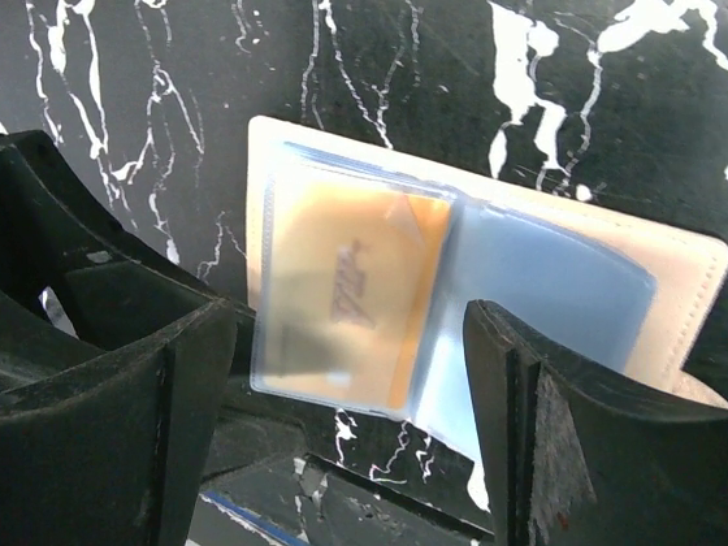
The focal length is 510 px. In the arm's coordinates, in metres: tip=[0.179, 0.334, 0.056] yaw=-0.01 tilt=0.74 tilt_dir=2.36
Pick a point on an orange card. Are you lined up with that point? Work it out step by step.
Orange card: pixel (343, 293)
Going straight down, the gripper lands at: (397, 275)
Error right in the image ≈ -0.018 m
Error up in the image ≈ -0.009 m
Image right, in the arm's axes = (cos(yaw), sin(yaw)) = (cos(-0.01), sin(-0.01)) = (1.000, -0.010)
Image up, in the arm's axes = (-sin(yaw), cos(yaw)) = (0.010, 1.000)
Move = error right × image right + error up × image up = -0.018 × (1.000, -0.010) + (-0.009) × (0.010, 1.000) = (-0.018, -0.009) m
Goal = tip + move = (0.179, 0.334) + (-0.018, -0.009) = (0.161, 0.325) m
Distance to move = √((-0.018)² + (-0.009)²) = 0.02012 m
Lined up (within 0.02 m)? 0.02012 ≥ 0.02, so no
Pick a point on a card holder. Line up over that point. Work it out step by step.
Card holder: pixel (688, 260)
Going straight down, the gripper lands at: (397, 275)
Error right in the image ≈ 0.081 m
Error up in the image ≈ 0.021 m
Image right, in the arm's axes = (cos(yaw), sin(yaw)) = (cos(-0.01), sin(-0.01)) = (1.000, -0.010)
Image up, in the arm's axes = (-sin(yaw), cos(yaw)) = (0.010, 1.000)
Move = error right × image right + error up × image up = 0.081 × (1.000, -0.010) + 0.021 × (0.010, 1.000) = (0.081, 0.020) m
Goal = tip + move = (0.179, 0.334) + (0.081, 0.020) = (0.260, 0.354) m
Distance to move = √(0.081² + 0.020²) = 0.083 m
Lined up already (within 0.02 m)? 0.083 ≥ 0.02, so no
